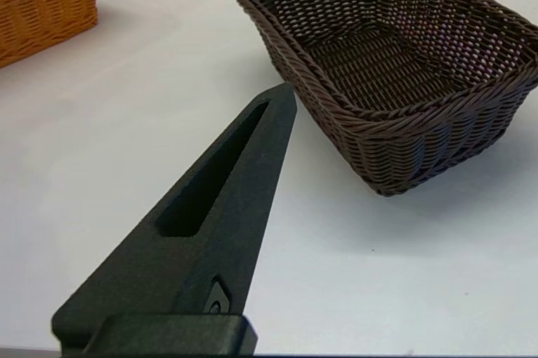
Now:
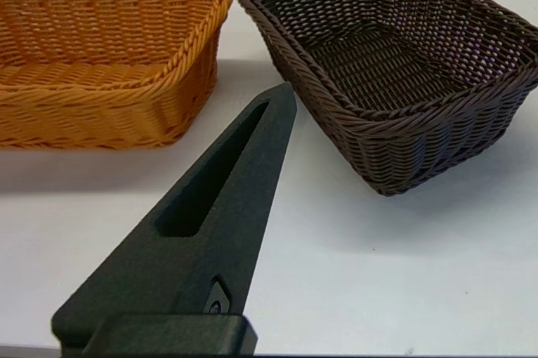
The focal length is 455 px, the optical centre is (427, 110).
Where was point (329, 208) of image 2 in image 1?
[328, 208]
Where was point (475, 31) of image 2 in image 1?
[475, 30]
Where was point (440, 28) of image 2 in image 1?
[440, 27]
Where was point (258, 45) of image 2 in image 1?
[256, 44]
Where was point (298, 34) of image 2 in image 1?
[297, 33]
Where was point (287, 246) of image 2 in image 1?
[286, 247]
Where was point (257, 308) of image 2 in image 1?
[255, 308]
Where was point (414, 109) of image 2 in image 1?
[413, 109]
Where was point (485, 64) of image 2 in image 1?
[485, 64]
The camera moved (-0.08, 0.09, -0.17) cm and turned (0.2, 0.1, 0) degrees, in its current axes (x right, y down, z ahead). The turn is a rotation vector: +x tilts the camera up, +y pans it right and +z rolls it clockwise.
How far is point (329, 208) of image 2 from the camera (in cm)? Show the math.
Same point in image 1: (328, 208)
Lens distortion: small
Corrected for the turn = (328, 208) rotated by (-0.2, -0.1, 0) degrees = (327, 210)
Disparity in x = 327 − 329 = -2 px, too small to triangulate
Depth ≈ 34.5 cm
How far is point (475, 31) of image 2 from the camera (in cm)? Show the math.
Same point in image 1: (475, 30)
Lens distortion: small
Corrected for the turn = (475, 30) rotated by (-0.2, -0.1, 0) degrees = (474, 32)
Disparity in x = 474 − 475 = -1 px, too small to triangulate
Depth ≈ 43.3 cm
